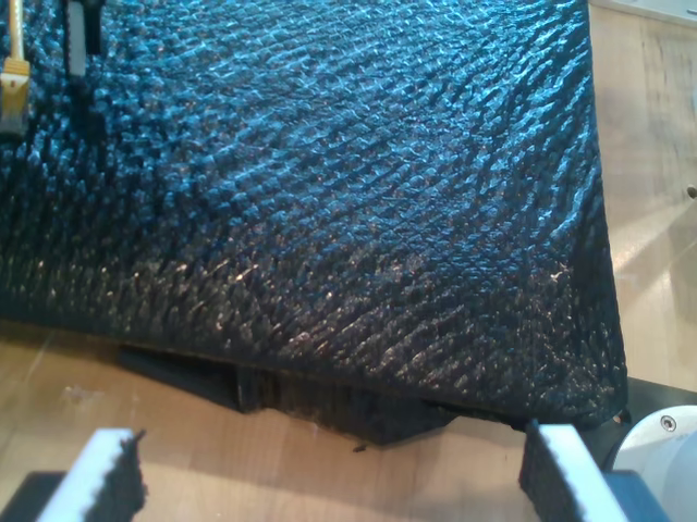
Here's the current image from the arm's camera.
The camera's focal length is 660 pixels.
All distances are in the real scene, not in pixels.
Prompt: How much is the distance from point (237, 47) to point (682, 172)?
Response: 12.3 inches

Prompt: How much is the distance from point (175, 454) to point (322, 233)?
Response: 5.2 inches

Prompt: How much is the distance from point (289, 317) to point (672, 132)?
Response: 13.8 inches

